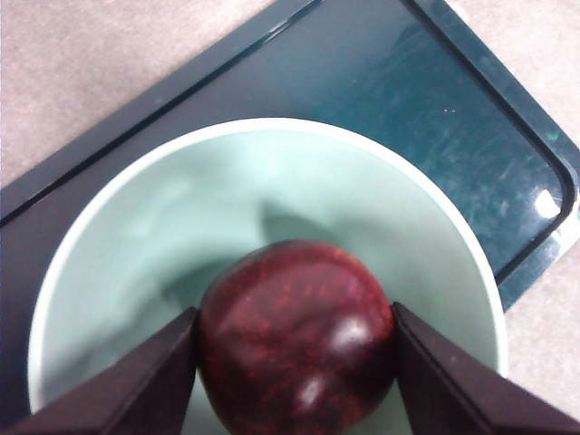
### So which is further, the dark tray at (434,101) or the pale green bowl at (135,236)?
The dark tray

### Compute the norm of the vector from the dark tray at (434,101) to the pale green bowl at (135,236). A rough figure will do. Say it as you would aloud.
One hundred thirty-nine millimetres

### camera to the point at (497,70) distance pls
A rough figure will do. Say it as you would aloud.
One hundred eighty-nine millimetres

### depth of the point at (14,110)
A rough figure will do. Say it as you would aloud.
One hundred sixty-nine millimetres

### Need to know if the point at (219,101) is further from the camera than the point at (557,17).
No

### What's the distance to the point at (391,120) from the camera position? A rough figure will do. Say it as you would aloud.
One hundred eighty-three millimetres

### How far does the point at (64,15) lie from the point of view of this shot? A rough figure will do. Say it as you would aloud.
One hundred seventy-eight millimetres

